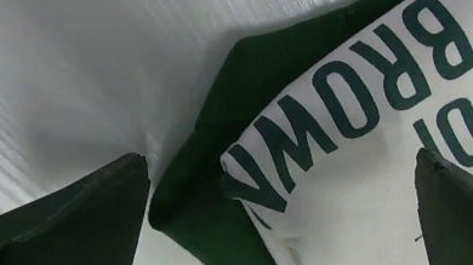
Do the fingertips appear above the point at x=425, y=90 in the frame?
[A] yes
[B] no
B
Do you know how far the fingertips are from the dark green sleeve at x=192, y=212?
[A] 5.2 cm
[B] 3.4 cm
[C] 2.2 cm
B
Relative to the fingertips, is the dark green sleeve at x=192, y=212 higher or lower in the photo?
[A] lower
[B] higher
A
